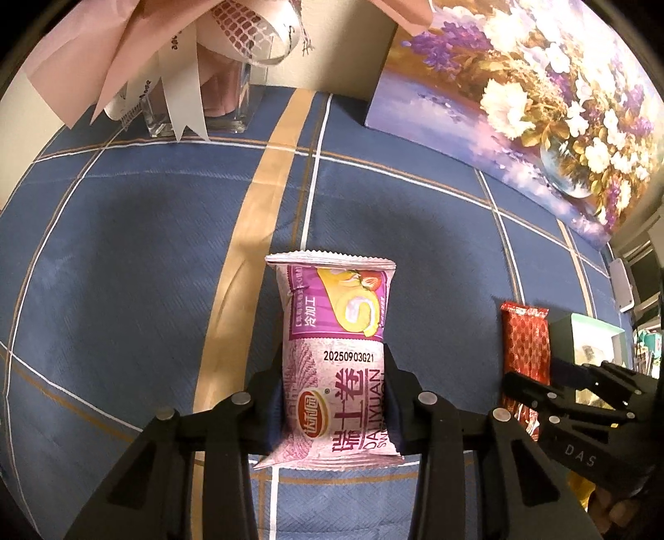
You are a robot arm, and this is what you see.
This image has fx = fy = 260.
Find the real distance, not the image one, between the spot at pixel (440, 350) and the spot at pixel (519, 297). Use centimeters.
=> 11.3 centimeters
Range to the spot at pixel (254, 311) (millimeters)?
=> 134 millimeters
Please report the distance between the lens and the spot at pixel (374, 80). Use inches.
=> 9.7 inches
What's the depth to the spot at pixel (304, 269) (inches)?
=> 4.0 inches
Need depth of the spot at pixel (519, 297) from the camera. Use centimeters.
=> 18.6 centimeters
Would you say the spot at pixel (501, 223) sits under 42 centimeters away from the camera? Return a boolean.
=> True
